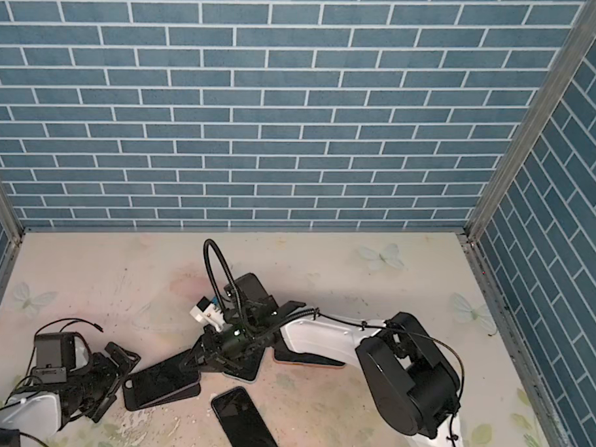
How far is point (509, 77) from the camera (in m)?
0.96
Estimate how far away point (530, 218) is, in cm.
105.9
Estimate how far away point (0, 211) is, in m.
1.20
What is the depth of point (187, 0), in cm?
84.6
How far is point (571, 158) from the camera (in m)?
0.93
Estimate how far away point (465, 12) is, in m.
0.86
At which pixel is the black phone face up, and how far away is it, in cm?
(247, 434), 89.2 cm
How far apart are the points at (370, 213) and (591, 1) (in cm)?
57.6
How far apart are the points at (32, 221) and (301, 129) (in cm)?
72.3
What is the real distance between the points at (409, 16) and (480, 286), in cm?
62.8
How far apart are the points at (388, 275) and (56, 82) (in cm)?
84.8
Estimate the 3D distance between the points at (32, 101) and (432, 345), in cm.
88.6
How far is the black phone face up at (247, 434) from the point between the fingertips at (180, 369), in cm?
17.4
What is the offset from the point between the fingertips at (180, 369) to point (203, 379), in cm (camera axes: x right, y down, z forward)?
4.0, 3.1, 5.1
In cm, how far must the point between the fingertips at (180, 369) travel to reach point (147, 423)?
12.0
